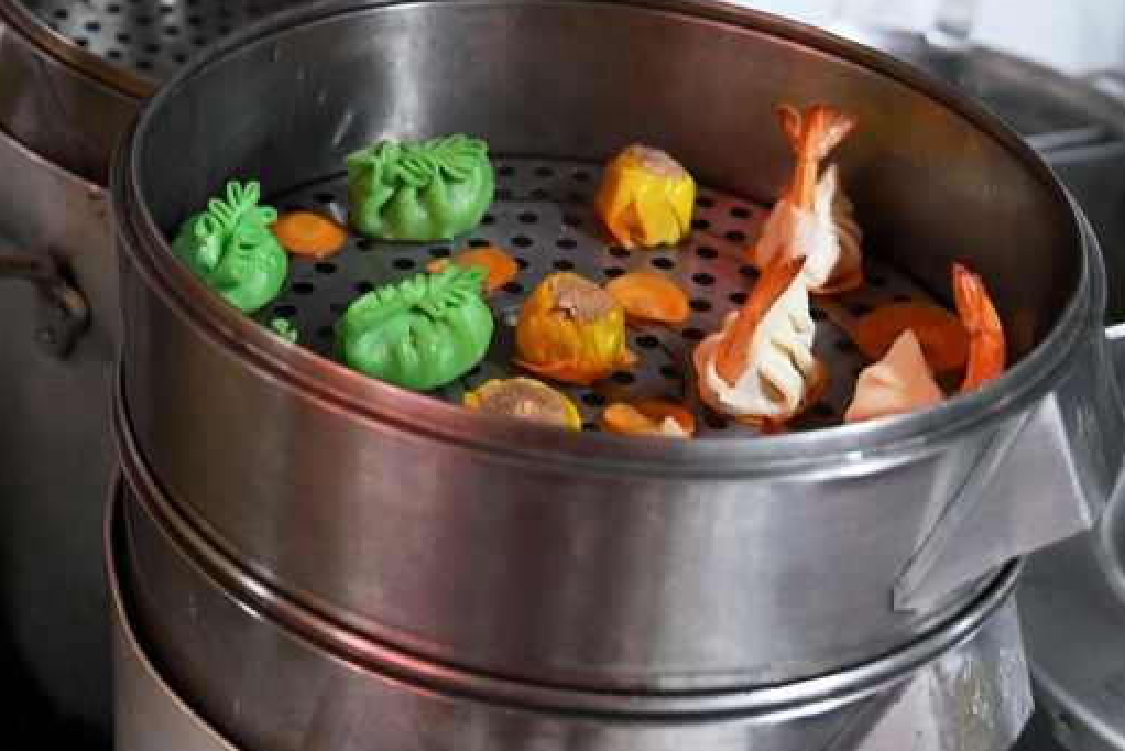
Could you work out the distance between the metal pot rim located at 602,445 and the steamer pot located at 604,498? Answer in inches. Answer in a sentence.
Measured point to point, the metal pot rim located at 602,445 and the steamer pot located at 604,498 are 0.6 inches apart.
